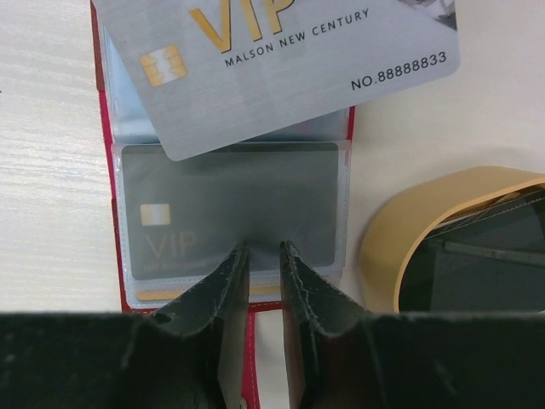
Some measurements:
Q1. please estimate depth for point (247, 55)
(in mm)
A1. 97 millimeters.

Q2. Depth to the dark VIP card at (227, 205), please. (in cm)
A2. 14.6 centimeters.

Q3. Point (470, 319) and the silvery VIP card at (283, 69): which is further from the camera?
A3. The silvery VIP card at (283, 69).

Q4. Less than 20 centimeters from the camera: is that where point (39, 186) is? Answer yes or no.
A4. Yes.

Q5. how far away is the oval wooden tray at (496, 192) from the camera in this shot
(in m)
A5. 0.141 meters.

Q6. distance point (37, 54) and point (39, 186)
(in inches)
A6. 2.0 inches.

